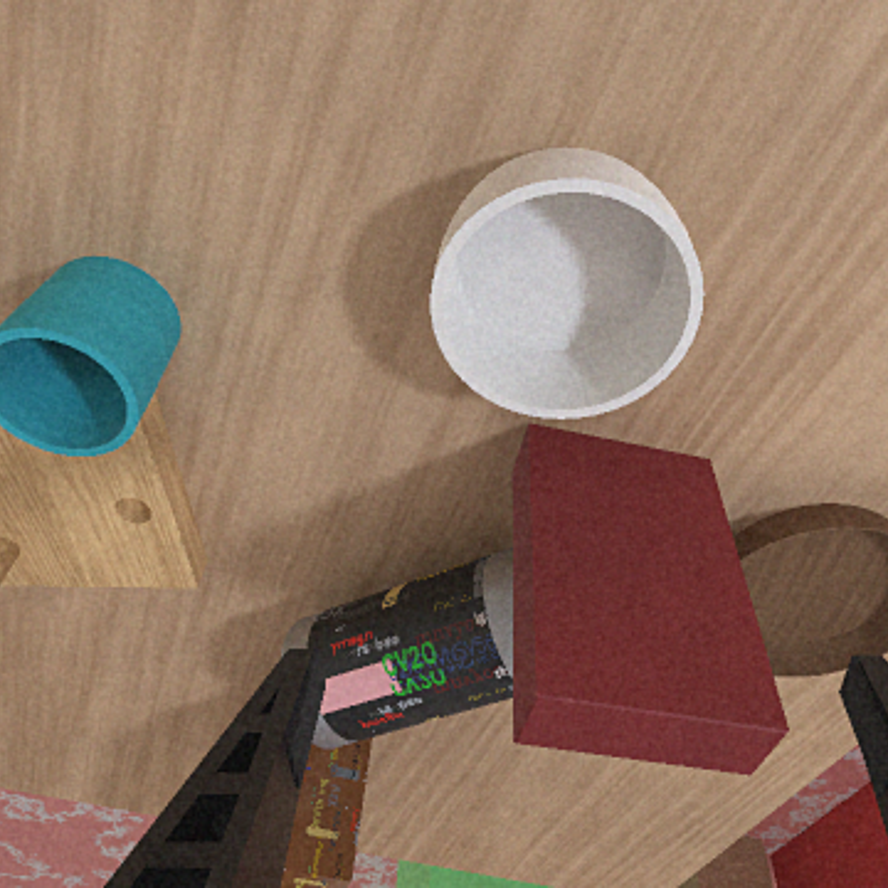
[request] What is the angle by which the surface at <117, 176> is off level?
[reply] 0°
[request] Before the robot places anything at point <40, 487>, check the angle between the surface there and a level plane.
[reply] 0°
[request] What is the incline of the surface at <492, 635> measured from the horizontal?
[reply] 44°
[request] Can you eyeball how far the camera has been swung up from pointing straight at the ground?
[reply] 40°
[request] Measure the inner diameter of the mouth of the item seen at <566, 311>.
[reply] 3 inches
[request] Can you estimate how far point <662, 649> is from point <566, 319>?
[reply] 5 inches
